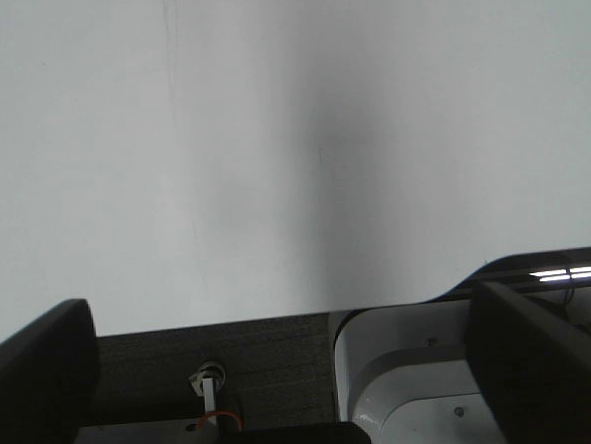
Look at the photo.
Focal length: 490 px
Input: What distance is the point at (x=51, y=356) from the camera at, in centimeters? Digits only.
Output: 9.9
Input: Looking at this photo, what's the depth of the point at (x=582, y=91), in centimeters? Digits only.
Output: 29.5
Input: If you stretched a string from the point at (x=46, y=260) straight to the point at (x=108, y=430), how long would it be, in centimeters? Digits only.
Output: 113.0
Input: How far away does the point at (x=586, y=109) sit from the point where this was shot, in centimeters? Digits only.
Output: 29.6
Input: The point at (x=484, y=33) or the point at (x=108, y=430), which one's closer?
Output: point at (x=484, y=33)
